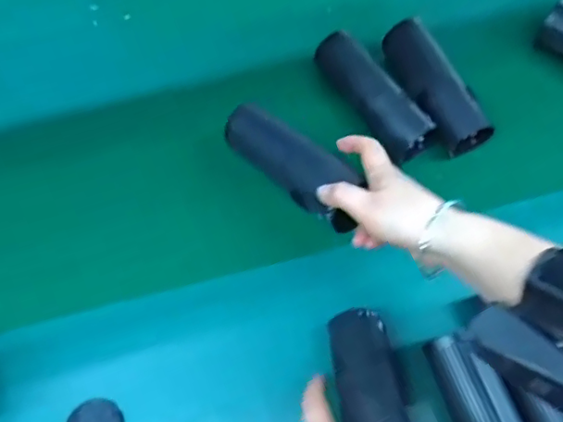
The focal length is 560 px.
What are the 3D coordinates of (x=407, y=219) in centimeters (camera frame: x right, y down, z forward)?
(9.4, 0.6, 41.6)

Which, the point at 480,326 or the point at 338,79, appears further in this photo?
the point at 338,79

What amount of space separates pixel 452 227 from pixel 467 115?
25.3cm

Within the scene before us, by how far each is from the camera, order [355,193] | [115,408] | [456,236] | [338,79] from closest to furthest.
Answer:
[456,236], [355,193], [115,408], [338,79]

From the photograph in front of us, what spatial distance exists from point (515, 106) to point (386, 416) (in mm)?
1591

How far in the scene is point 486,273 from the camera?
0.376m

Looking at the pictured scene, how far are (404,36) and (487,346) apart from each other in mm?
423

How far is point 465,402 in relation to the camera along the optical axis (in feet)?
1.581

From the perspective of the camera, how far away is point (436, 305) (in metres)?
0.499

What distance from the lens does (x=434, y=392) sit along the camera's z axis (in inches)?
20.06

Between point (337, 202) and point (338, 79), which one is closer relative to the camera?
point (337, 202)

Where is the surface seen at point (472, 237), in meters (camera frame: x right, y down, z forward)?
(0.131, 0.018, 0.384)

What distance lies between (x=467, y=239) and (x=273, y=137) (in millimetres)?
210

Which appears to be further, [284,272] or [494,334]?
[284,272]

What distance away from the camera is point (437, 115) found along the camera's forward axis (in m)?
0.613

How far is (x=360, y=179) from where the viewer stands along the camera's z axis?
0.479 meters

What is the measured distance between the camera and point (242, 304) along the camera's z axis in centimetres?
56.0

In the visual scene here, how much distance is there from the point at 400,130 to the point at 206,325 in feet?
0.954

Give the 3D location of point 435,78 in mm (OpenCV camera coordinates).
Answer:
(168, -144, 610)

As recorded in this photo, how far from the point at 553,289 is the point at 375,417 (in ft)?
0.634

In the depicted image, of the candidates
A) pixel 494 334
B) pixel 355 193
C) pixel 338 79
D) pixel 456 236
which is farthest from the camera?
pixel 338 79

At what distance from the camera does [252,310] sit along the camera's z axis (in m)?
0.555

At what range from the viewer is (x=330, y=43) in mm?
640
